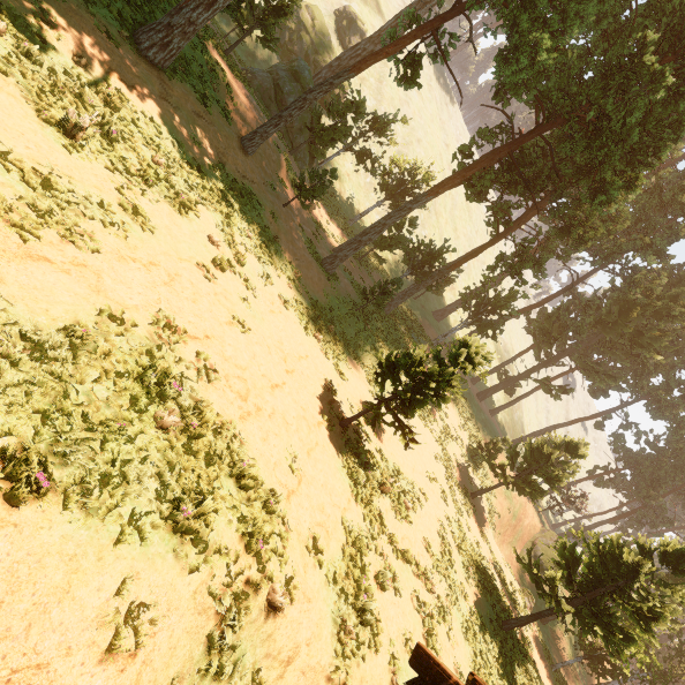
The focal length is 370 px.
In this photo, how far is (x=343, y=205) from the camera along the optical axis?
124 feet

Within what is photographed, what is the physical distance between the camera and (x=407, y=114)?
55.1 m

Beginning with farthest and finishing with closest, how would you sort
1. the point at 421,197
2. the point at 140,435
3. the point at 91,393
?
1. the point at 421,197
2. the point at 140,435
3. the point at 91,393

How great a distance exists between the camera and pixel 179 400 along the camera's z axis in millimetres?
6810

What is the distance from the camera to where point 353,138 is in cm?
3266

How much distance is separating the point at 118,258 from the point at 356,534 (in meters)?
9.57

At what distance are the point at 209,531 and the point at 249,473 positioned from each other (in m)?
1.67

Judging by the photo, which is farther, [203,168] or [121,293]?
[203,168]

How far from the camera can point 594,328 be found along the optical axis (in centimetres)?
3747

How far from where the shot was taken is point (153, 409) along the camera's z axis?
6184mm

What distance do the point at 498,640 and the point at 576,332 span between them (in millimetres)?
28686

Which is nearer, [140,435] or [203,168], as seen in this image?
[140,435]

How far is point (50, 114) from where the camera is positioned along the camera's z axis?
830 centimetres

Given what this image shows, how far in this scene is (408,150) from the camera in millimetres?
51839

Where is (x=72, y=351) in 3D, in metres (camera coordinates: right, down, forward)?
(-4.01, 0.12, 5.54)

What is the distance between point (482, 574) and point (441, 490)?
14.1ft

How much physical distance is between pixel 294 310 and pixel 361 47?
2430 centimetres

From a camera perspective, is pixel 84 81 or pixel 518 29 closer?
pixel 84 81

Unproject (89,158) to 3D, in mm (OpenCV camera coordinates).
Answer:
(-6049, -4411, 8855)

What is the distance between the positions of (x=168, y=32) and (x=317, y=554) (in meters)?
17.5

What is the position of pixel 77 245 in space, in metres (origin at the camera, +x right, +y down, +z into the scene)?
(-4.96, -1.84, 6.97)

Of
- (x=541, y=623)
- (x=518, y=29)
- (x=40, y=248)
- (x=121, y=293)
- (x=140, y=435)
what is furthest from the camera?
(x=541, y=623)

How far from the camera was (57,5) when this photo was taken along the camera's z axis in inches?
409
